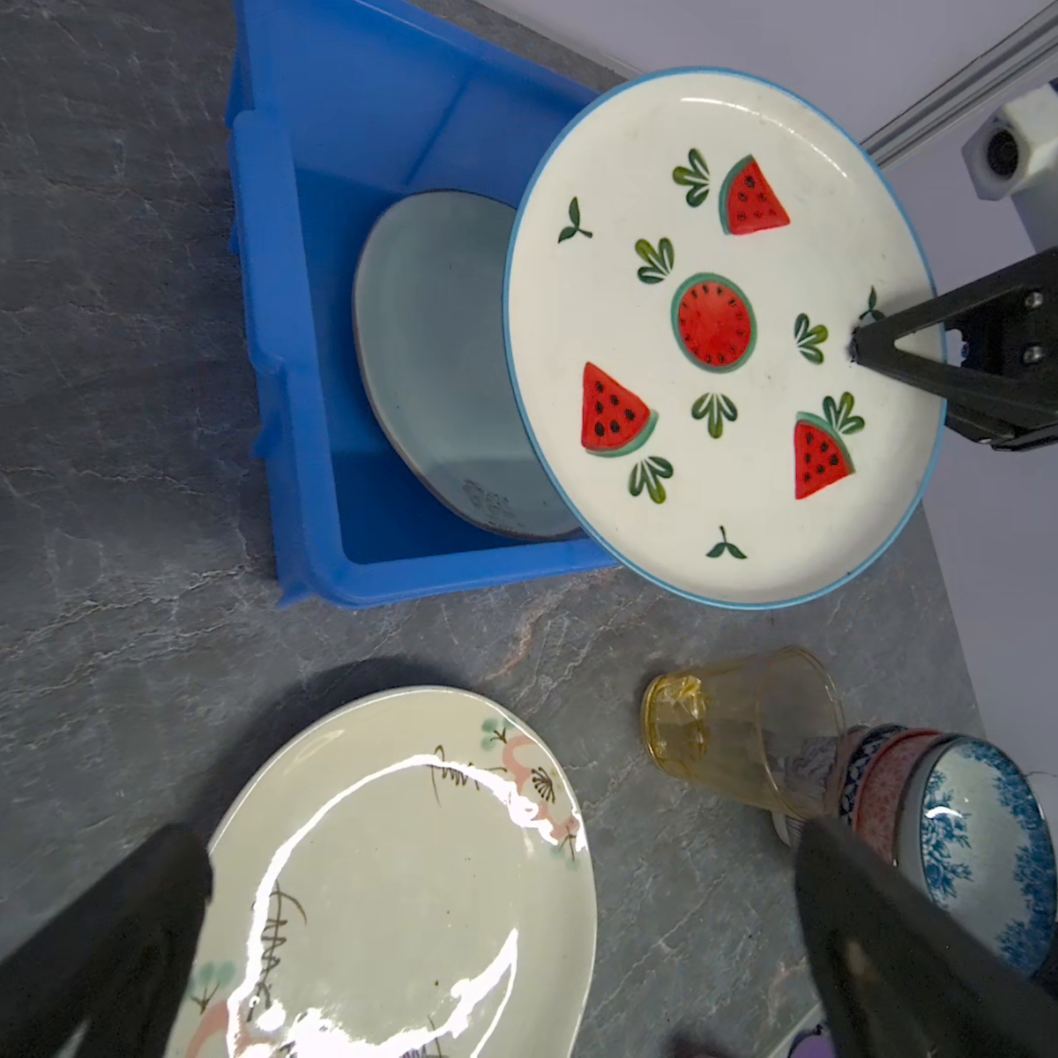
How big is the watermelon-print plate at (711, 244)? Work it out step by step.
Actual span ≈ 20.6 cm
Edge pixels: (699, 70), (744, 607)
Span in pixels = √((744 - 699)² + (607 - 70)²) = 539 px
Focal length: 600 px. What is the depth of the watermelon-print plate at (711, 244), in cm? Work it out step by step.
Distance = focal length × actual span / span in pixels = 600 × 20.6 / 539 = 22.9 cm
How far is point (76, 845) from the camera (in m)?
0.22
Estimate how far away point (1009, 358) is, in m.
0.26
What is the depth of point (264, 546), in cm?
27.9
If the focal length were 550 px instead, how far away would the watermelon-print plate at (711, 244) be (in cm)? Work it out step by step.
Distance = focal length × actual span / span in pixels = 550 × 20.6 / 539 = 21.0 cm
